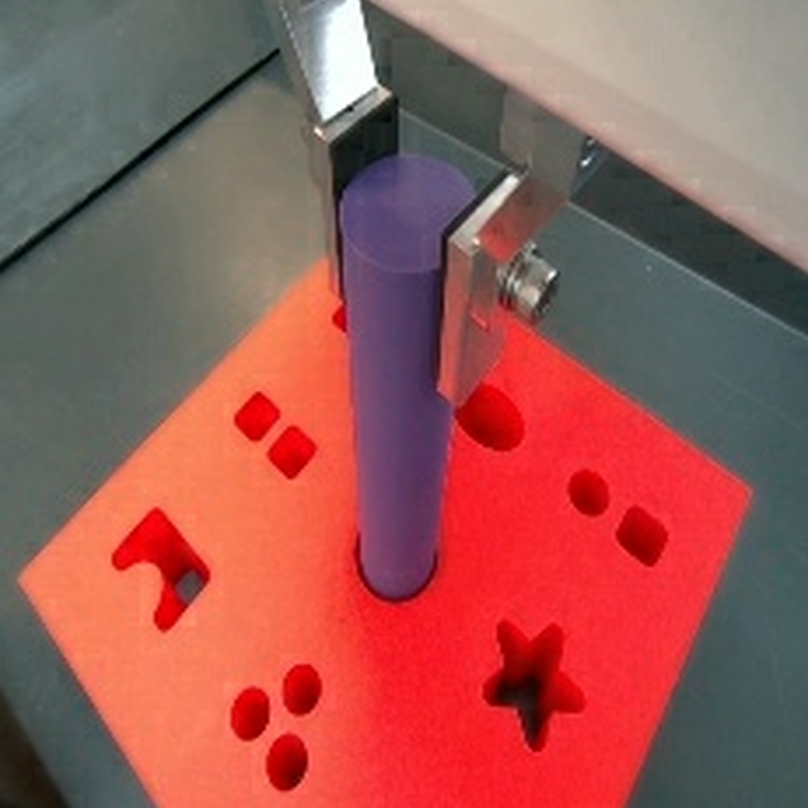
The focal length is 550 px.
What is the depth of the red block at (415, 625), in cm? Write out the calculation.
True size ≈ 24.6 cm
Edges: (100, 493), (655, 726)
Size in the image = sqrt((655 - 100)^2 + (726 - 493)^2) = 602 px
Distance = focal length * true size / size in the image = 550 * 24.6 / 602 = 22.5 cm
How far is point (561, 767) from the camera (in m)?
0.20
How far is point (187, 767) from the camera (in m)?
0.20
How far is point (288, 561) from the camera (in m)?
0.23
